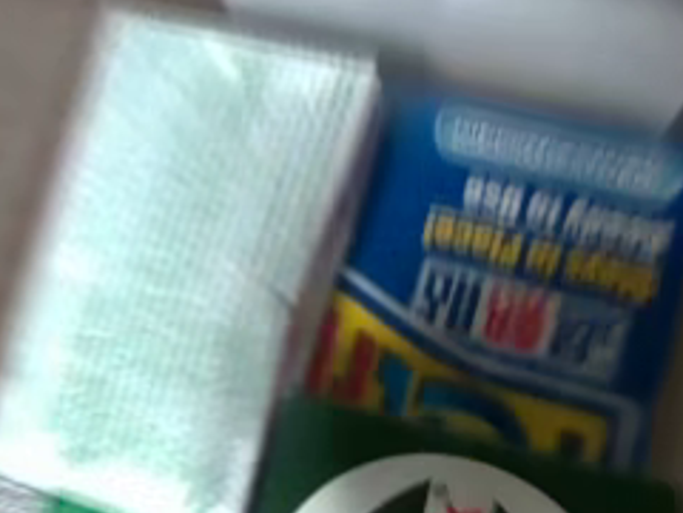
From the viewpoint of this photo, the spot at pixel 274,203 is 153 millimeters away.
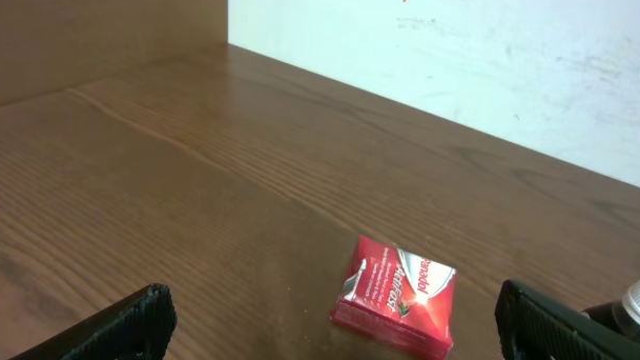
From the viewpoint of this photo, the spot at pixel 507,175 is 470 millimeters away.
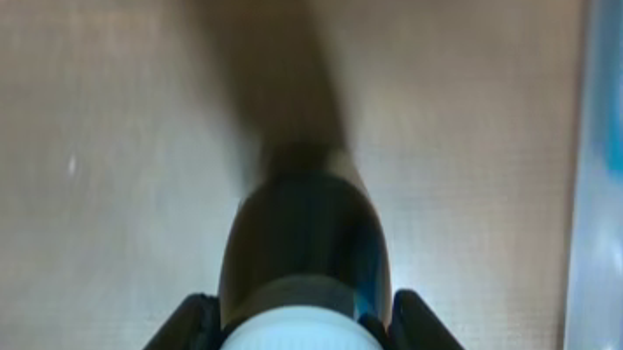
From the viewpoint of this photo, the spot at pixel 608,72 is 178 millimeters away.
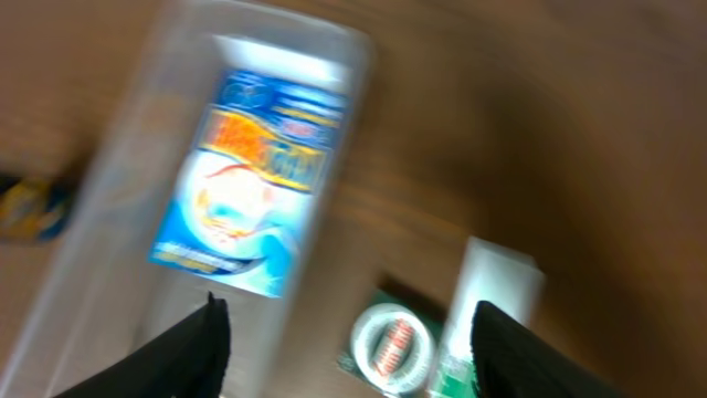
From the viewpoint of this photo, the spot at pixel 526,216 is 309 millimeters away.
